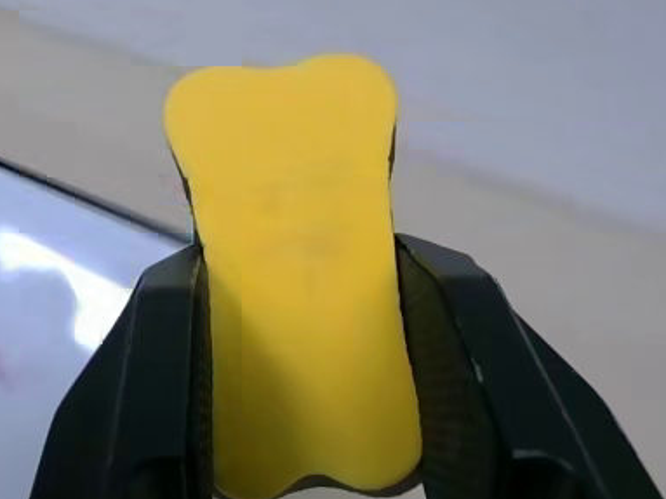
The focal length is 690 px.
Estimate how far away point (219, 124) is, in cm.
10.3
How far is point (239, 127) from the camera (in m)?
0.103
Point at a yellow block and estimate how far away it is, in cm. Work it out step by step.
Pixel: (282, 148)
Opposite edges: (276, 69), (317, 473)
Size in the image = sqrt((317 - 276)**2 + (473 - 69)**2) = 406 px
Real size ~ 5.8 cm
Distance from the camera = focal length * real size / size in the image = 690 * 5.8 / 406 = 9.9 cm
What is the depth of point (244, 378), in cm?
9.0
